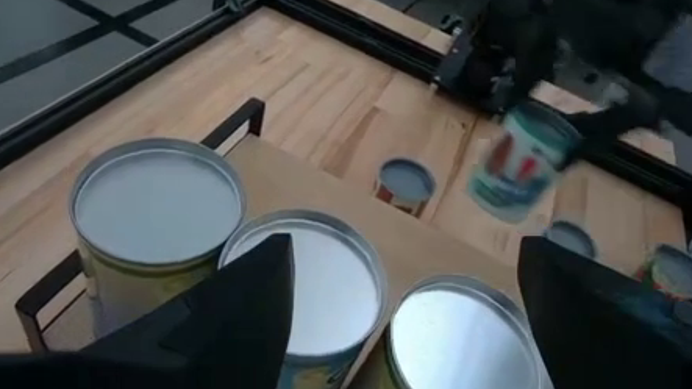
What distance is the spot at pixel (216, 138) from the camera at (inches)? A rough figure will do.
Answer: around 13 inches
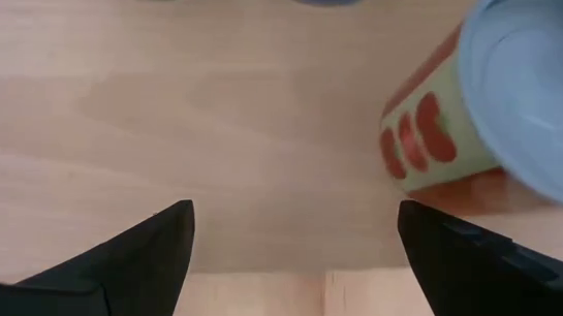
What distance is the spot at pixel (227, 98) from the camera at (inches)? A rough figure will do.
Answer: around 6 inches
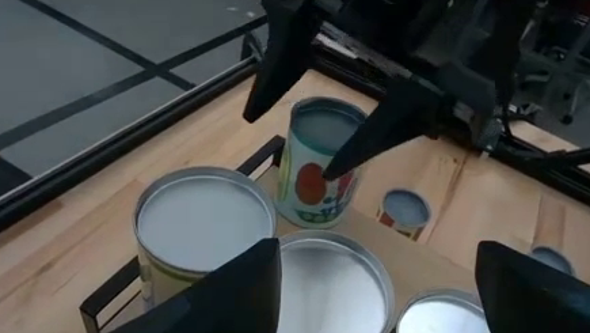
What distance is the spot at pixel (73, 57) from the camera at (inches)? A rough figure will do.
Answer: around 93 inches
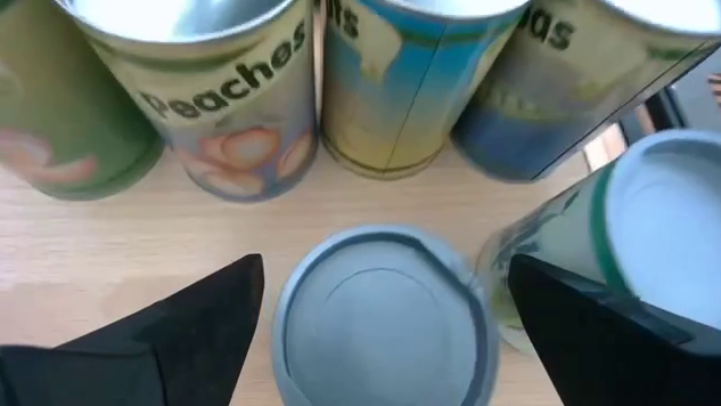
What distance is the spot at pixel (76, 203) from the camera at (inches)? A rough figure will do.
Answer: around 7 inches
